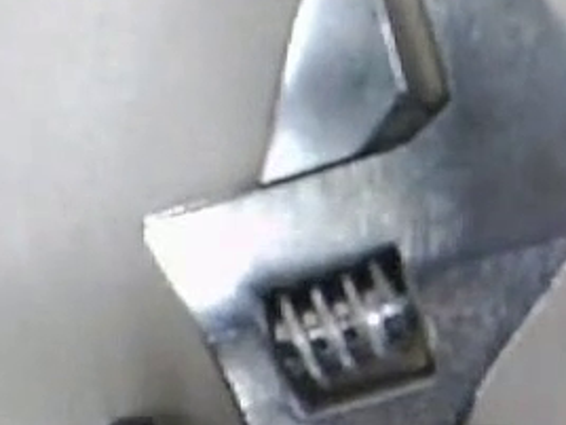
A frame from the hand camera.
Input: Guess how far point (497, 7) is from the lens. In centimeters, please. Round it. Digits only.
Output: 10
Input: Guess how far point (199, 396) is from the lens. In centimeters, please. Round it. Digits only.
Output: 12
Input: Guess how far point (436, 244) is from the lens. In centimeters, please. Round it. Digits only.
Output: 11
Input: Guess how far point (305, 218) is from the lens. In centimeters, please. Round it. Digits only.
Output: 11
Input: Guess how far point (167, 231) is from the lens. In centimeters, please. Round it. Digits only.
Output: 11
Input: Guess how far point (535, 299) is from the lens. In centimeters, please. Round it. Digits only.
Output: 11
